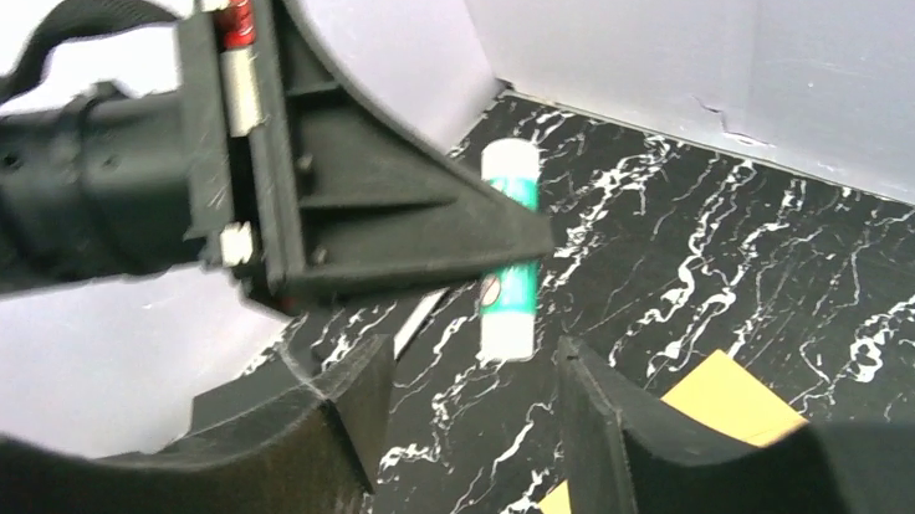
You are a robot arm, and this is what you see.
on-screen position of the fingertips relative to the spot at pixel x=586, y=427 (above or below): Above.
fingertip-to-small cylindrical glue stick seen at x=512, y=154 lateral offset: 1.3 centimetres right.
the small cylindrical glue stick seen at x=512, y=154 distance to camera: 18.6 centimetres.
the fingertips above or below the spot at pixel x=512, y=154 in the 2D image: Below.
